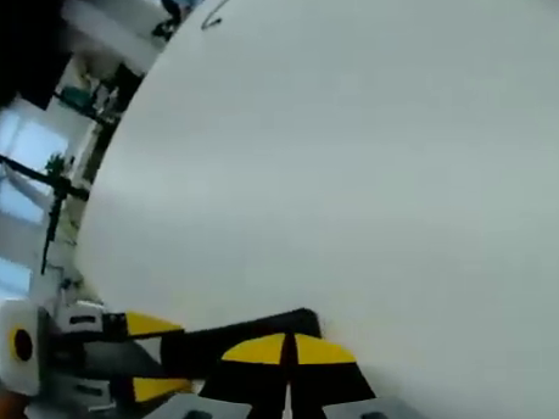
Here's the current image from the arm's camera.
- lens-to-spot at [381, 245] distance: 129 mm
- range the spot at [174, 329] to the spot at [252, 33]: 394 mm
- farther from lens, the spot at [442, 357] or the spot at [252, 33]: the spot at [252, 33]
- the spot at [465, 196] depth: 108 mm
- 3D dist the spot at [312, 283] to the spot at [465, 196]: 99 mm
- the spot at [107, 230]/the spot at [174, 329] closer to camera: the spot at [174, 329]
